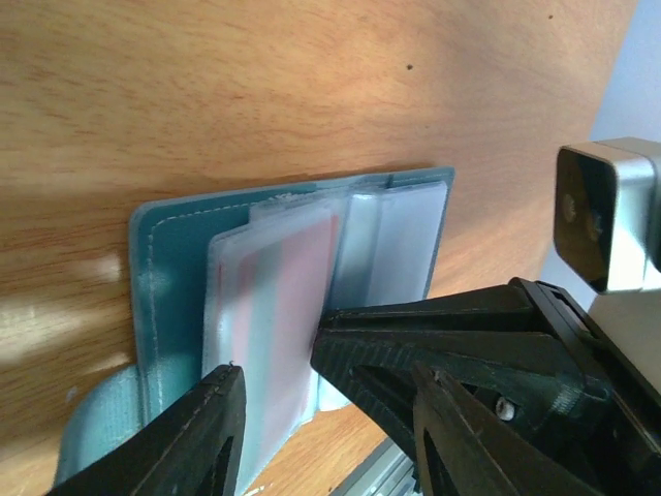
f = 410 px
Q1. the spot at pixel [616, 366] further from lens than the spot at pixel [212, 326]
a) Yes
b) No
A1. a

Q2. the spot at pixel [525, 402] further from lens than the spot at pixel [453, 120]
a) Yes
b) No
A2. b

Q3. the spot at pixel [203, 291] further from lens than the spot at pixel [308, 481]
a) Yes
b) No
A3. b

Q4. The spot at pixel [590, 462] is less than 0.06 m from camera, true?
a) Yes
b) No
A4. b

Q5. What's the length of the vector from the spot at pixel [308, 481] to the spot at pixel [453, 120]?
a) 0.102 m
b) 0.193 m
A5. b

